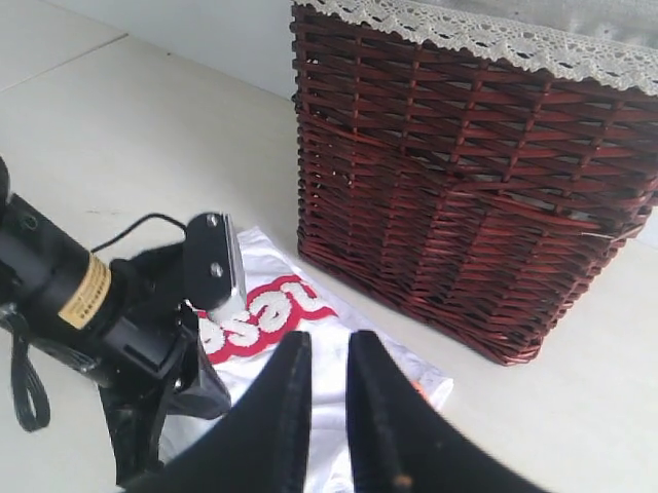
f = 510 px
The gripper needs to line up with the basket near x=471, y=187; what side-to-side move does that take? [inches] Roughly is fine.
Maybe 4 inches right.
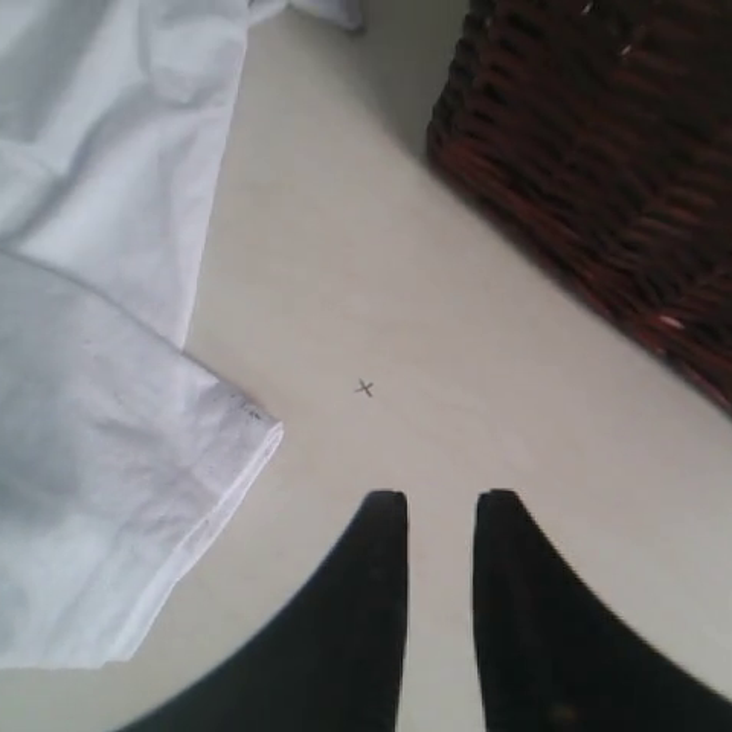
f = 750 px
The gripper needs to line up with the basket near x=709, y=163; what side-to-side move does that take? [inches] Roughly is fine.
Maybe 4 inches right.
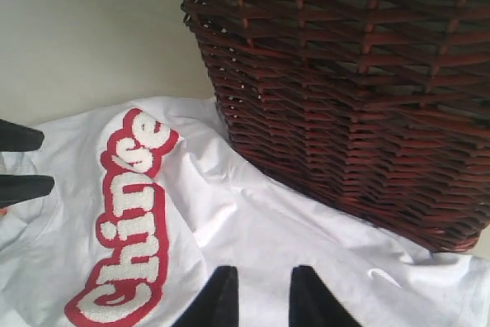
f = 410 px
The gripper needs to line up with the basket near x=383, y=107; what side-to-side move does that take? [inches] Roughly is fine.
Maybe 3 inches right.
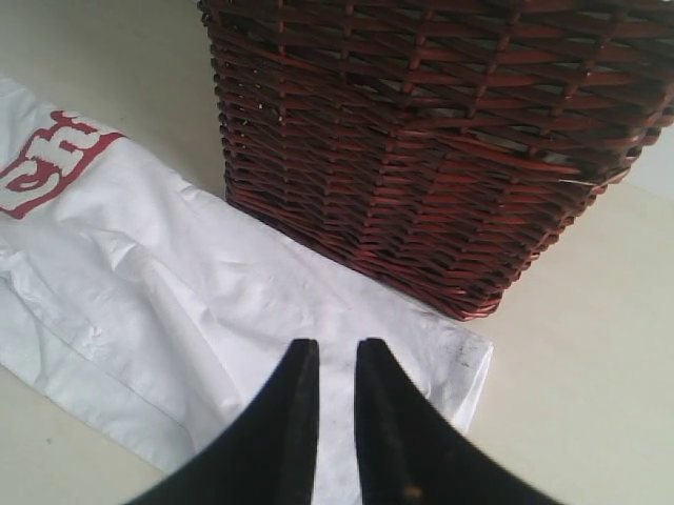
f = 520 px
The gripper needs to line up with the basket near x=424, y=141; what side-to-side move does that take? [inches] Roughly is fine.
Maybe 2 inches right.
